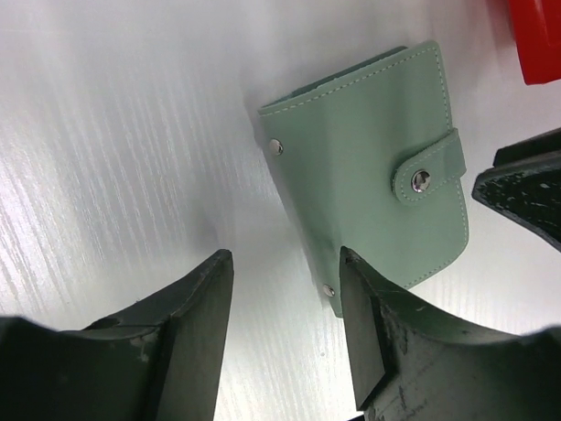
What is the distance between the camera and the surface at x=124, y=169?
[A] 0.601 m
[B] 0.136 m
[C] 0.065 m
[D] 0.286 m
B

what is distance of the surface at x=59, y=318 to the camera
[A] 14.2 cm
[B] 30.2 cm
A

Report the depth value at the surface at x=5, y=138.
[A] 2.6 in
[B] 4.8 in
B

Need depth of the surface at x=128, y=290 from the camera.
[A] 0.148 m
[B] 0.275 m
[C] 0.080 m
A

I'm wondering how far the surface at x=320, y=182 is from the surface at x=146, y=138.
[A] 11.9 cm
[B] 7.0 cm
B

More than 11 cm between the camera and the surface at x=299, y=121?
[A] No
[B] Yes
B

